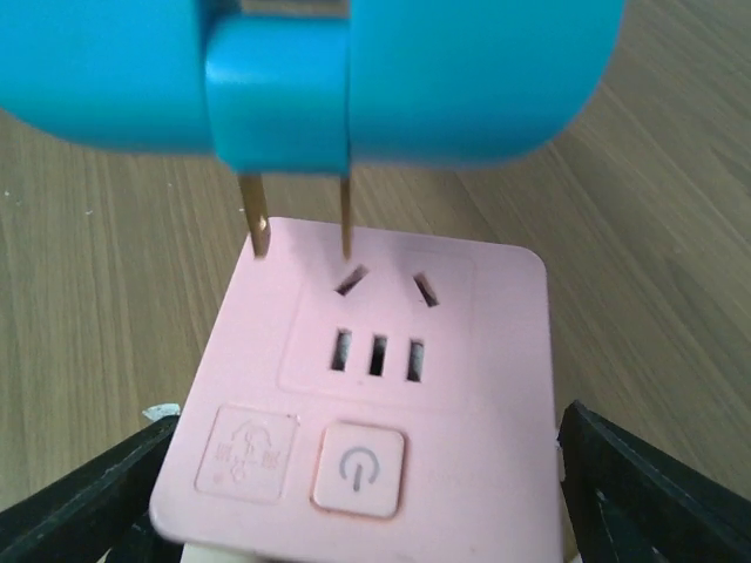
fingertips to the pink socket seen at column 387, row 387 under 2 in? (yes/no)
Yes.

